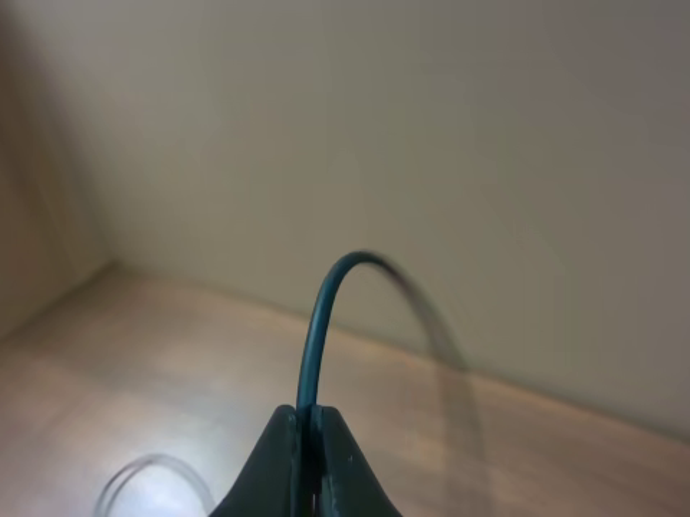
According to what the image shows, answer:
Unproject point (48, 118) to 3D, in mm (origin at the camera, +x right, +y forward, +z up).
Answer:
(-576, 856, 272)

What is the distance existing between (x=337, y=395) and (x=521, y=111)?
1.546ft

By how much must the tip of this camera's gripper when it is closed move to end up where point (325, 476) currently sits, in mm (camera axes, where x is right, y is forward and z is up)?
(5, -29, 4)

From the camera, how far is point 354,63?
1.797 feet

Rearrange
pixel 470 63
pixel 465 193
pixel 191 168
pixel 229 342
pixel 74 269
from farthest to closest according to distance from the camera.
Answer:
pixel 74 269, pixel 229 342, pixel 191 168, pixel 465 193, pixel 470 63

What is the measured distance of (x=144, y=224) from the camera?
923mm

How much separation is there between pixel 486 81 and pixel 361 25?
151 millimetres

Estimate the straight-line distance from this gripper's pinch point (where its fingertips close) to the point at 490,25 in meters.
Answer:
0.482

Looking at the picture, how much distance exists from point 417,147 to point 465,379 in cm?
37.6

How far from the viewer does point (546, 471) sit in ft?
2.024

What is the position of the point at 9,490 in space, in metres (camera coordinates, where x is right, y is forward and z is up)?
(-0.468, 0.611, -0.325)

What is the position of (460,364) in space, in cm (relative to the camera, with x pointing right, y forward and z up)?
(18.3, 76.1, -16.9)

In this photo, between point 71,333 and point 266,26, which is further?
point 71,333

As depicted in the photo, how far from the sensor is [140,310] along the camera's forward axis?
2.973 feet

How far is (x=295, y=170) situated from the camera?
679 millimetres

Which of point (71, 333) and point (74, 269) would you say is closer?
point (71, 333)

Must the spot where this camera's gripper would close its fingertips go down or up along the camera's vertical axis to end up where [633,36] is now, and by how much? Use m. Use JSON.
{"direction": "up", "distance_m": 0.231}

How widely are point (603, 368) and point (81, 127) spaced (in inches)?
37.07

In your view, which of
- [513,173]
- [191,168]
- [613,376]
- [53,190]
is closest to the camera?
[513,173]

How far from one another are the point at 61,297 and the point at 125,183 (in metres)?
0.304

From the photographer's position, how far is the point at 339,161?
63.6 centimetres

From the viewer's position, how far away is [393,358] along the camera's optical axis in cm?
78.1

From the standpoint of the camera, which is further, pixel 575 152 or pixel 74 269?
pixel 74 269

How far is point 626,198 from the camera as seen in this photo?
0.511 meters

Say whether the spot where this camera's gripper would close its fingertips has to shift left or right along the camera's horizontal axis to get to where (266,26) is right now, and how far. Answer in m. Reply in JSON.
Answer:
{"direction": "left", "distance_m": 0.089}

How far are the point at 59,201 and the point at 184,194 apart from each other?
30.6 cm

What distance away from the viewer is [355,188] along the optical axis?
0.652 meters
